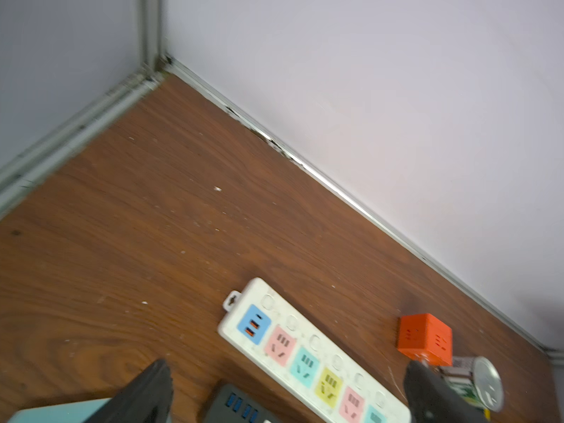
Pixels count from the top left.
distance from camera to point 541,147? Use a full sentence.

Looking through the camera, point 541,147 is about 13.3 in away.

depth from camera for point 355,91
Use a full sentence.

The depth of point 355,91 is 14.6 in.

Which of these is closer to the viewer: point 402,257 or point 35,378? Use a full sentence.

Measured from the camera, the closer of point 402,257 and point 35,378 is point 35,378.

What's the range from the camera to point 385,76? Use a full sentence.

The depth of point 385,76 is 13.4 in.

